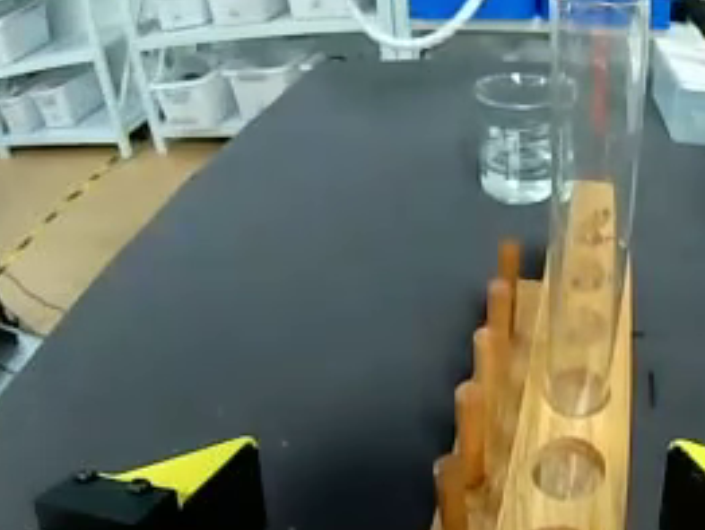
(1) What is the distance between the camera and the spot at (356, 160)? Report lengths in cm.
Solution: 50.4 centimetres
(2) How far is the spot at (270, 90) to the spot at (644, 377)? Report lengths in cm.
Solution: 206.7 centimetres
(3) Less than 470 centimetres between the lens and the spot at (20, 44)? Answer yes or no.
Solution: yes
